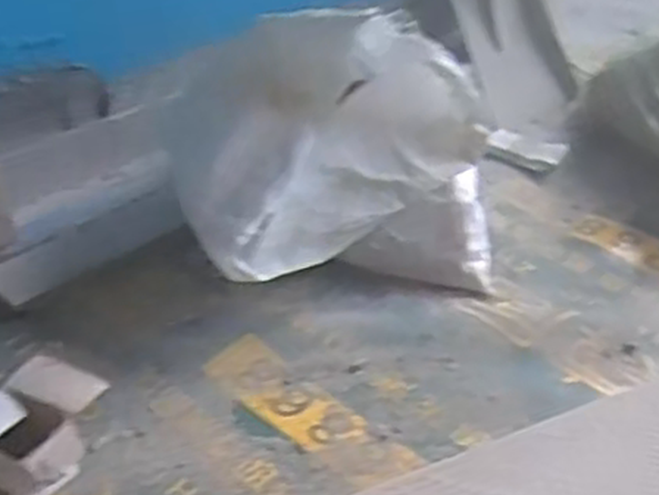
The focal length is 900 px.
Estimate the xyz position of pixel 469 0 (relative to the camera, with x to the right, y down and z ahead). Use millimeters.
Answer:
(197, -345, 1256)

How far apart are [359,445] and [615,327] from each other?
1.052 ft

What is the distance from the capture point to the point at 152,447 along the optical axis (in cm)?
78.7

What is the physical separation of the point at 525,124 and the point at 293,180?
561 millimetres

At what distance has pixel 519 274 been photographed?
1.02 meters

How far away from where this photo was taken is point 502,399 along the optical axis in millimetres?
864

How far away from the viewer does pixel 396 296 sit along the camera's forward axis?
0.95 m

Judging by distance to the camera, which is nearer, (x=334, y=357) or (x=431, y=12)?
(x=334, y=357)

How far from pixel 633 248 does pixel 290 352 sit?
0.45m

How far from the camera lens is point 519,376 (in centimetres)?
88.9

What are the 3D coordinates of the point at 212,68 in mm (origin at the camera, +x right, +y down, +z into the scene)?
(-112, -172, 867)

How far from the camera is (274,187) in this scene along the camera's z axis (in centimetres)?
85.6

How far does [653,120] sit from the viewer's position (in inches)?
44.67

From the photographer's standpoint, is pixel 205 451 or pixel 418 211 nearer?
pixel 205 451

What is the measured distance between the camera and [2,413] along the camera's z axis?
734 millimetres

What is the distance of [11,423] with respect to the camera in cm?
73.1

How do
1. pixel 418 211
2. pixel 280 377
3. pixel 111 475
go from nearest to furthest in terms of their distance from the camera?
pixel 111 475
pixel 280 377
pixel 418 211

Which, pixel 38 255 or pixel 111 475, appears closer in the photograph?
pixel 111 475

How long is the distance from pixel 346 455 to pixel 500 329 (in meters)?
0.23

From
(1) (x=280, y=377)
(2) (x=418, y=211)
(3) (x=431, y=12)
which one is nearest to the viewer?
(1) (x=280, y=377)

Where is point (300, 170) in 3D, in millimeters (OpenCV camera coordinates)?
(-28, -75, 879)

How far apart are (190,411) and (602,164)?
674 millimetres

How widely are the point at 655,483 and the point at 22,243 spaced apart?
67.6 centimetres
